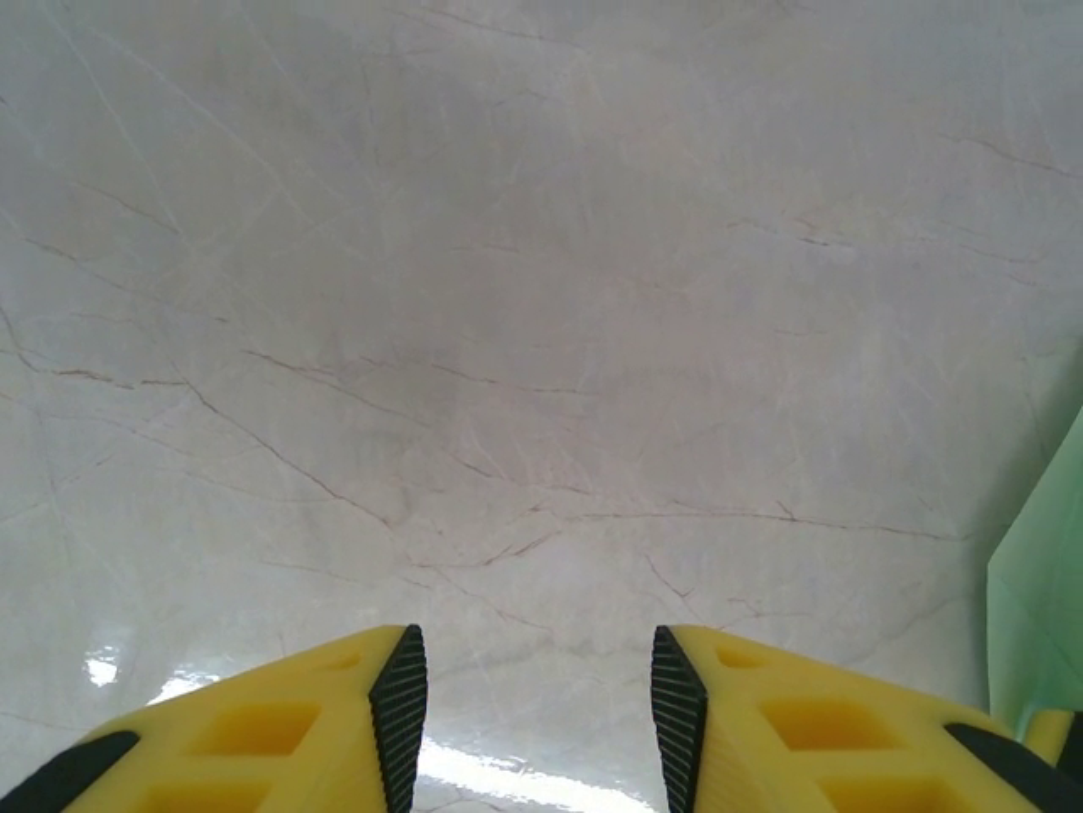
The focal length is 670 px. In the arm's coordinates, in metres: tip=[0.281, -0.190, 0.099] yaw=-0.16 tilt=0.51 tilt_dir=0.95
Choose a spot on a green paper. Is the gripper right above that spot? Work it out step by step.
Green paper: pixel (1036, 568)
Going straight down, the gripper lands at: (459, 543)
Error right in the picture: about 0.182 m
Error up in the picture: about -0.018 m
Picture right, in the arm's axes = (cos(yaw), sin(yaw)) = (cos(-0.16), sin(-0.16)) = (0.987, -0.159)
Picture up, in the arm's axes = (-sin(yaw), cos(yaw)) = (0.159, 0.987)
Move = error right * picture right + error up * picture up = 0.182 * (0.987, -0.159) + (-0.018) * (0.159, 0.987) = (0.177, -0.047) m
New position = tip + move = (0.281, -0.190) + (0.177, -0.047) = (0.458, -0.237) m
Distance to move = sqrt(0.177^2 + (-0.047)^2) = 0.183 m
Lined up (within 0.02 m)? 0.183 >= 0.02, so no
